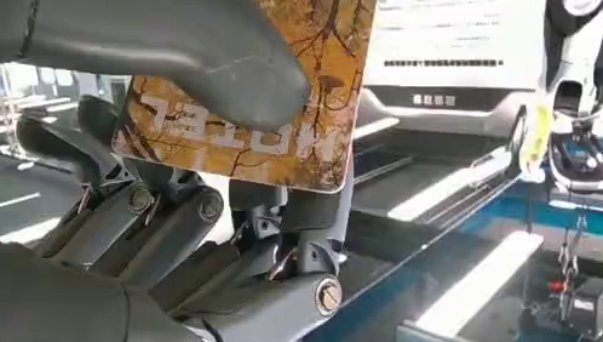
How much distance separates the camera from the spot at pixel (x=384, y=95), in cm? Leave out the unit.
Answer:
675.1
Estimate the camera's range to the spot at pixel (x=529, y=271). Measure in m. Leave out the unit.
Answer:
3.254
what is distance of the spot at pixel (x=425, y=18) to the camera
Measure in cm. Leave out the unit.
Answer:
624.7
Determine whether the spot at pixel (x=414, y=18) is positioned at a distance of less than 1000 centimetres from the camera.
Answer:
yes
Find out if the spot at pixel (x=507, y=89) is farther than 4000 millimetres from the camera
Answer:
yes
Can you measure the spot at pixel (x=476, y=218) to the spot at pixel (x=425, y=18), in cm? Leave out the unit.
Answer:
316.6
